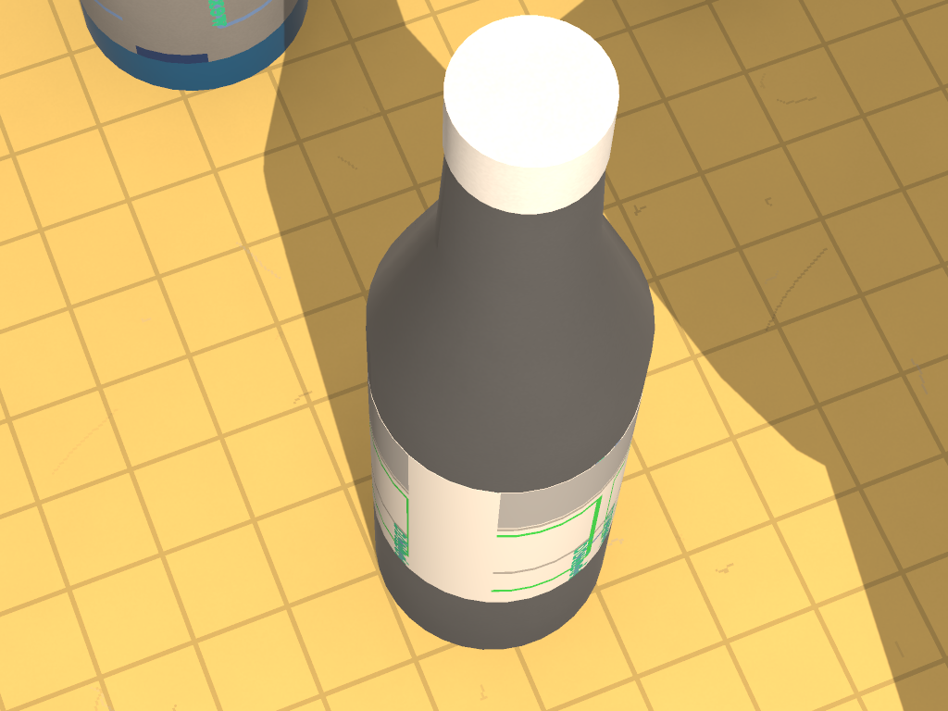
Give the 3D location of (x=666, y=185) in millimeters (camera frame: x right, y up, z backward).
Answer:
(54, 48, -652)

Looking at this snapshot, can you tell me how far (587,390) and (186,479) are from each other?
0.594 feet

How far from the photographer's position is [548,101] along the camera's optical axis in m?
0.396

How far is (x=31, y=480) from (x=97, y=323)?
48mm

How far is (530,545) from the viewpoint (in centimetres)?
52.4

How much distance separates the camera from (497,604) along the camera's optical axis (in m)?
0.562

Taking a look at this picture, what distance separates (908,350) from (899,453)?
0.030 m

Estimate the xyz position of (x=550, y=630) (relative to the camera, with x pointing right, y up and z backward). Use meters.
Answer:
(0.020, -0.070, -0.596)

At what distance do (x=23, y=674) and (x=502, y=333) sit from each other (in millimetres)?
207

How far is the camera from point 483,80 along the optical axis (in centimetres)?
39.8

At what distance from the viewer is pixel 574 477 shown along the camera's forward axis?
0.493 m

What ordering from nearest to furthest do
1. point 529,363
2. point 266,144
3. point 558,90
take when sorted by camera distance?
point 558,90
point 529,363
point 266,144

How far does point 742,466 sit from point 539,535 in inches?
4.53

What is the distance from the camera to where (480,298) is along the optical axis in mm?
440

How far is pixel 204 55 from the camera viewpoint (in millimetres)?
643

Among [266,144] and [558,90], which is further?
[266,144]

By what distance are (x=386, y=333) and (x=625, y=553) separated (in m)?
0.159

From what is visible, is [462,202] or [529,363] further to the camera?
[529,363]

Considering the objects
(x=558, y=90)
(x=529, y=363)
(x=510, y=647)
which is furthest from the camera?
(x=510, y=647)

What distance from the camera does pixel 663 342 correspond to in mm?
633

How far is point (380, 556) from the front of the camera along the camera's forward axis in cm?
59.3

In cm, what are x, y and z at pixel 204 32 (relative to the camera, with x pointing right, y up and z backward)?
(-7.3, 8.8, -63.3)

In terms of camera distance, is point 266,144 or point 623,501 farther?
point 266,144
